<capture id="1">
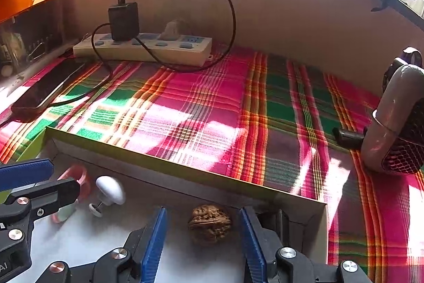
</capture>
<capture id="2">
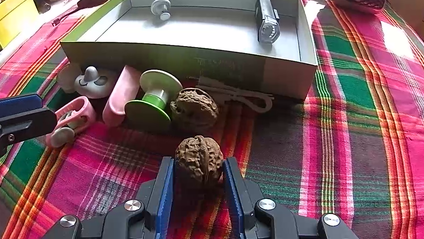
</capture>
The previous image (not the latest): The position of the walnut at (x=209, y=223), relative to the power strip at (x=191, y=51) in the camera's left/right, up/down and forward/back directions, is 1.9 centimeters right, 20.0 centimeters down and 16.2 centimeters back.
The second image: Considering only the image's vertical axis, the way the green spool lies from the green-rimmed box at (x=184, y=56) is down.
